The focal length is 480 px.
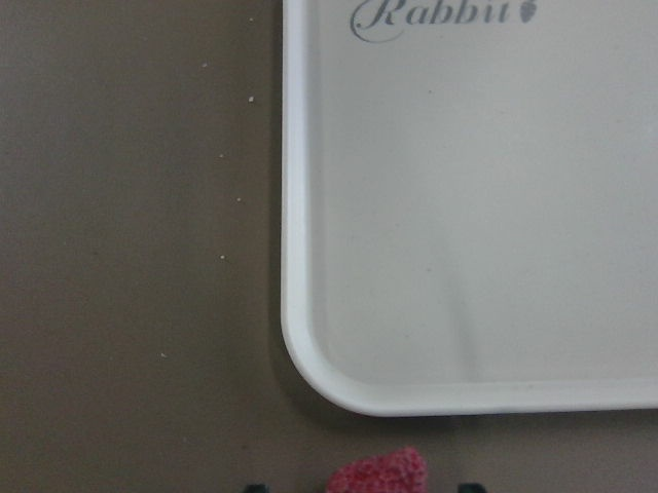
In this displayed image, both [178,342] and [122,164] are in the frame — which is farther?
[122,164]

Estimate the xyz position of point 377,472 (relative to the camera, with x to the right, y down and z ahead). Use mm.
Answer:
(16, 72, 154)

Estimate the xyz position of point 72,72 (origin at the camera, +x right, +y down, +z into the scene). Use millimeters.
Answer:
(-114, -79, 212)

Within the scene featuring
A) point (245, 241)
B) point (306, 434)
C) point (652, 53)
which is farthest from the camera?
point (652, 53)

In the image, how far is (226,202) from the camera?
19.2 centimetres

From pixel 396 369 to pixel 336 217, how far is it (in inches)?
2.45

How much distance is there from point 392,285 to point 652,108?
0.455 ft

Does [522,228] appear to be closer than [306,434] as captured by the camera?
No

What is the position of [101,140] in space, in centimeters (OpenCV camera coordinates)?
(-9.6, -4.6, 20.1)

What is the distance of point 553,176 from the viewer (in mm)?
194

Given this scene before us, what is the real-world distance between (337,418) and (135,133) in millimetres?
142

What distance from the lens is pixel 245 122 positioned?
203 millimetres

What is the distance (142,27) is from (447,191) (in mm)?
157

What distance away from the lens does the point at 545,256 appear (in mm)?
184

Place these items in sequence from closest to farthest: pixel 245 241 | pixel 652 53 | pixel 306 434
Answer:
pixel 306 434 → pixel 245 241 → pixel 652 53

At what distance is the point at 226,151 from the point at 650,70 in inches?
7.44

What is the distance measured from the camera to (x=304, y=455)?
0.163 m

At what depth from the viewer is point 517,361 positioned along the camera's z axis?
17.2cm

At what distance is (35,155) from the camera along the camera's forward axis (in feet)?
0.653

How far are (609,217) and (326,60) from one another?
135 millimetres

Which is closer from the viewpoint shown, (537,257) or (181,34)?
(537,257)

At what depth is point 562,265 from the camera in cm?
18.3

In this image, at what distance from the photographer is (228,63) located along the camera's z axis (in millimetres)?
213
